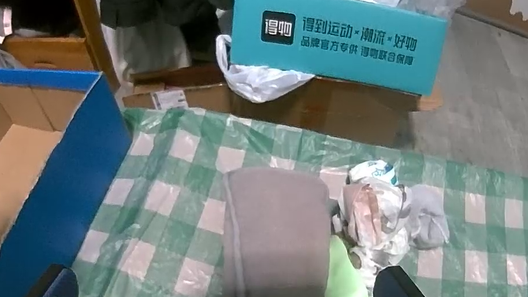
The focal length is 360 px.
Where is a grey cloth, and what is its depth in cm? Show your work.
Location: (278, 224)
Opposite edges: (224, 264), (328, 271)
Size in pixels = √((328 - 224)² + (271 - 264)²) = 104 px
Actual size ≈ 9.0 cm
Depth = focal length · actual size / size in pixels = 360 · 9.0 / 104 = 31.2 cm
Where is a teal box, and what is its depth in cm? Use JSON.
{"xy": [285, 28], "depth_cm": 51.9}
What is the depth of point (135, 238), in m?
0.34
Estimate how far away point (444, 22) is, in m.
0.45
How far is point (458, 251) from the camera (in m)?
0.32
